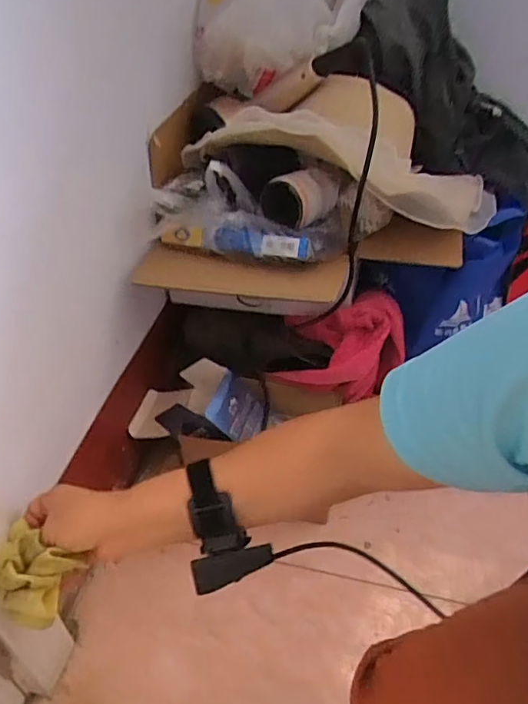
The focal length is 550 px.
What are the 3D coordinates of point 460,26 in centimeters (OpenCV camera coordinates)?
(25.1, -41.4, 72.1)

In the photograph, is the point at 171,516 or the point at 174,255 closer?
the point at 171,516

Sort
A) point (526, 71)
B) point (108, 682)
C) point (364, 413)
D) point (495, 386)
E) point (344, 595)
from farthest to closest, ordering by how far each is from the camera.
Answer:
point (526, 71) → point (344, 595) → point (108, 682) → point (364, 413) → point (495, 386)

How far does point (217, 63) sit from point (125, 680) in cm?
78.5

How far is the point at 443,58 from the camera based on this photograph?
2.373ft

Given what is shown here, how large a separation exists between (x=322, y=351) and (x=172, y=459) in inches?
10.49

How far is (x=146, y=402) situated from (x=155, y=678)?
1.186 feet

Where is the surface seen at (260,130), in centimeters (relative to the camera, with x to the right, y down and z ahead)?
(-0.3, -24.4, 62.1)

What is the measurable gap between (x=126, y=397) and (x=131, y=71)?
50.1 cm

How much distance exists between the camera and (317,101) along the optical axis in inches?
28.16

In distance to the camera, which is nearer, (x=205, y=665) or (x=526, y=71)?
(x=205, y=665)

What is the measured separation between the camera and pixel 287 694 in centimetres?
62.7

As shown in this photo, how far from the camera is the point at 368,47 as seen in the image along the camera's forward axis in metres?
0.689

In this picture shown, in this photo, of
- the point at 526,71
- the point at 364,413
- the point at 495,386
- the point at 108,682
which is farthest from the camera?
the point at 526,71

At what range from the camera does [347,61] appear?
27.31 inches

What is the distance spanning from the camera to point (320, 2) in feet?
2.377

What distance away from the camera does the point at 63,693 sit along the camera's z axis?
0.631 meters

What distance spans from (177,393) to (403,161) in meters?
0.448

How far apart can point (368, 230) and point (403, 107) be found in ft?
0.555

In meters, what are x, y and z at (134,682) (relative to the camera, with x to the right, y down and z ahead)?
(-0.154, 0.392, 0.637)

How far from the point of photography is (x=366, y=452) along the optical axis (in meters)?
0.419

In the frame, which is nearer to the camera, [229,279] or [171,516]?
[171,516]

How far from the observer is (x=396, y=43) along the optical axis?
70.8 centimetres
